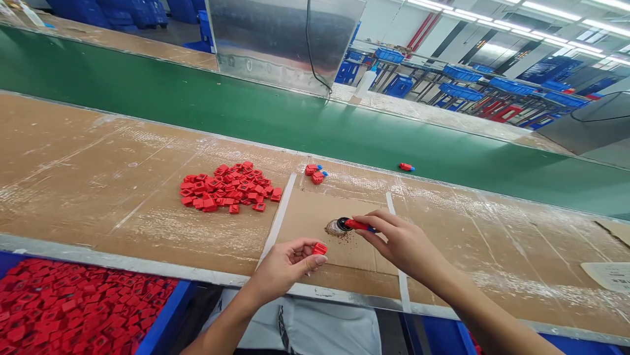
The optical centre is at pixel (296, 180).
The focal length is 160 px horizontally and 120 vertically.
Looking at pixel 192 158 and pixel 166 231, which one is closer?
pixel 166 231

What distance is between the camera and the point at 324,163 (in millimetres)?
477

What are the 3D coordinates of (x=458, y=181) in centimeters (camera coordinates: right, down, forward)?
(66.2, 0.4, 64.4)

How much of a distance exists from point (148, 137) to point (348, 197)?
1.891 ft

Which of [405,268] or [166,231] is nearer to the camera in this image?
[405,268]

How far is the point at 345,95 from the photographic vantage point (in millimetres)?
975

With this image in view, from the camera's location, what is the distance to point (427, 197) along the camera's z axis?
465 mm

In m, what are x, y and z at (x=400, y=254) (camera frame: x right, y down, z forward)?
(0.136, 0.128, 0.207)

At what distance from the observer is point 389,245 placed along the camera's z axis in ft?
0.728

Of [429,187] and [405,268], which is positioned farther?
[429,187]

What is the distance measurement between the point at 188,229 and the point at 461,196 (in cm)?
76.2

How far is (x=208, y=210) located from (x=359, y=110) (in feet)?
3.294

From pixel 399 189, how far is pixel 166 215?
22.69 inches

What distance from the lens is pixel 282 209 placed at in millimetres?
345

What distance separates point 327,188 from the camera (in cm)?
41.3

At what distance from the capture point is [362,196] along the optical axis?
0.415 m

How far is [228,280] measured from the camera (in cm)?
25.1

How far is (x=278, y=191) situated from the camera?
36.1 cm

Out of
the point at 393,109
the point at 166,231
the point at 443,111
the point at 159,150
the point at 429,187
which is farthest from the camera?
the point at 443,111

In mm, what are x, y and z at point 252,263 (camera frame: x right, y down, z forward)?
(-77, 187, 269)

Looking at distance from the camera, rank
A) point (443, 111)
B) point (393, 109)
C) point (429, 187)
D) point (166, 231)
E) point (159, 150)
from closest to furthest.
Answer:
point (166, 231)
point (159, 150)
point (429, 187)
point (393, 109)
point (443, 111)

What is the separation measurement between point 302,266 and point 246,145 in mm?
420

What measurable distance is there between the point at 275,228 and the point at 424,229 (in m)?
0.368
